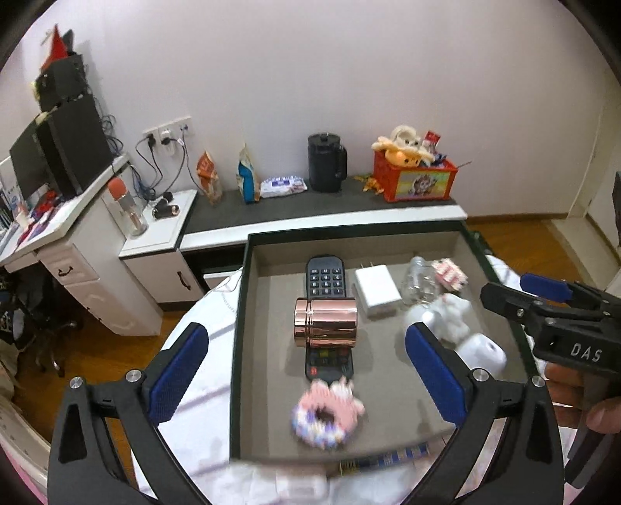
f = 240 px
the rose-gold metal cylinder at (322,323) width estimate (cm) = 5.2
camera depth of the black kettle at (326,153) (cm) = 84.3
the rose-gold metal cylinder at (322,323) depth (from camera) (cm) = 19.1
distance between the black kettle at (326,153) and the red toy crate at (417,183) (cm) = 38.6
the red toy crate at (417,183) camera range (cm) = 86.3
